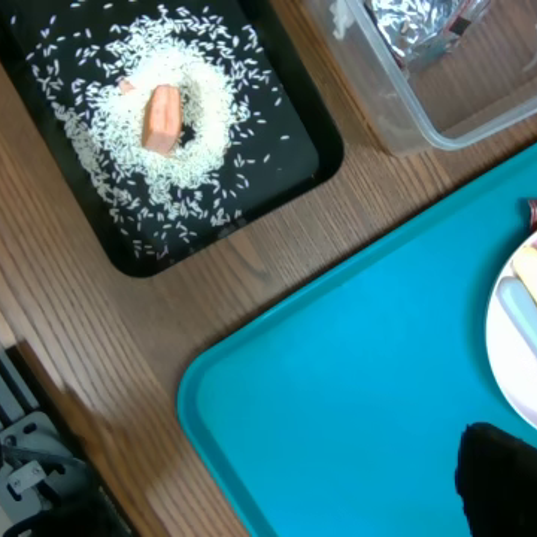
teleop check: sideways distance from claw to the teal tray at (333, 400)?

The lateral offset of the teal tray from the gripper fingertips is 8.3 cm to the right.

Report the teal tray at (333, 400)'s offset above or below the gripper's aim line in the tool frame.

The TCP, moving up or down in gripper coordinates to center on the teal tray at (333, 400), needs to go 19.2 cm down.

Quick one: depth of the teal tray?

From where the picture was taken, the teal tray is about 38.8 cm away.

